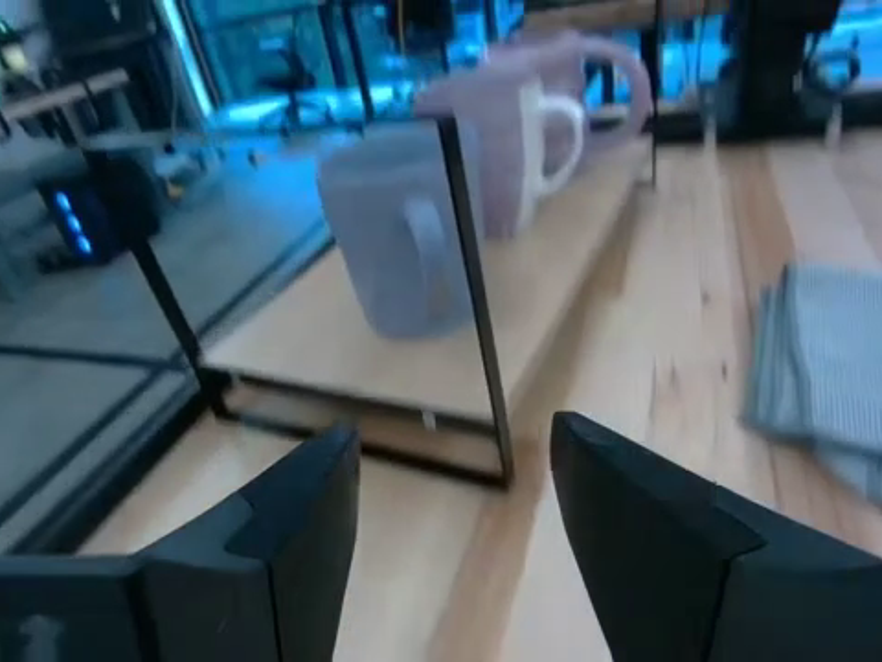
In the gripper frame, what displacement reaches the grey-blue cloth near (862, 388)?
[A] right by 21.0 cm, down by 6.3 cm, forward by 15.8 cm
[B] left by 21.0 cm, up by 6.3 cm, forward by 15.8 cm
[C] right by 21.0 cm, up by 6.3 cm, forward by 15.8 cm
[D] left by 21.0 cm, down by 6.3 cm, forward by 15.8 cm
[A] right by 21.0 cm, down by 6.3 cm, forward by 15.8 cm
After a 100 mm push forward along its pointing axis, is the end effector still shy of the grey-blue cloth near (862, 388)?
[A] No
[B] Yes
[B] Yes
